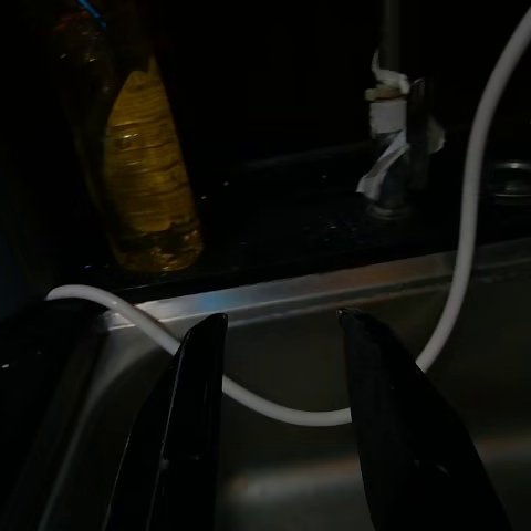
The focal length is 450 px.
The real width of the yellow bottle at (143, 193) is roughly 7.1 centimetres.
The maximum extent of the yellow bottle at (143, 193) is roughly 13.9 centimetres.
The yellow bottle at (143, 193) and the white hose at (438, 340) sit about 25.4 centimetres from each other.
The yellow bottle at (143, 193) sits 35.5 centimetres from the camera.
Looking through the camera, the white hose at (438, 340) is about 33.5 centimetres away.
